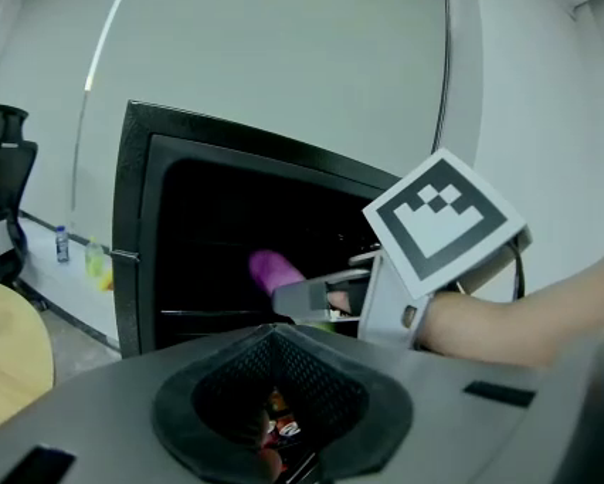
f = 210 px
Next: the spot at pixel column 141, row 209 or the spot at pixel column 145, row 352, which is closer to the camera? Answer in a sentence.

The closer one is the spot at pixel column 141, row 209.

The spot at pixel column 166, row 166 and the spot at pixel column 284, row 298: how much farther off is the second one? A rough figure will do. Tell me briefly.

by 5 centimetres

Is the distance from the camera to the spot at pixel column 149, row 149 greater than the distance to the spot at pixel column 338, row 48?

No

